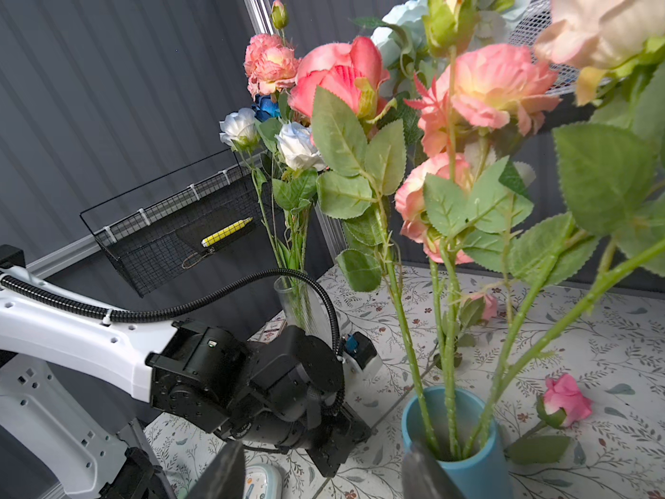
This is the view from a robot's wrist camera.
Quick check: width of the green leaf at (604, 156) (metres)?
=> 0.035
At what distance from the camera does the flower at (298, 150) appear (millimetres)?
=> 433
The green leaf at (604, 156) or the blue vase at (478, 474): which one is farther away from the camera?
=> blue vase
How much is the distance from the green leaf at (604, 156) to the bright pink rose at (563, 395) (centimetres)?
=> 39.5
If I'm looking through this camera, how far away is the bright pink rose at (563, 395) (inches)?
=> 16.0
